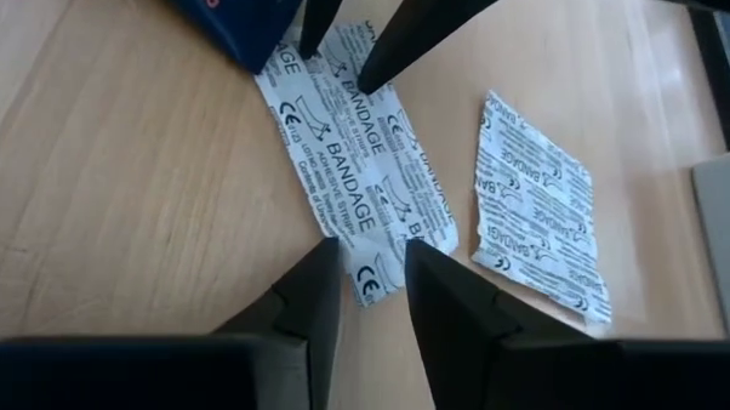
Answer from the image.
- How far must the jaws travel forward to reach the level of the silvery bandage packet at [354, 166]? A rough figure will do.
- Approximately 0.02 m
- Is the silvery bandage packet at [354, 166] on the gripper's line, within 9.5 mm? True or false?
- False
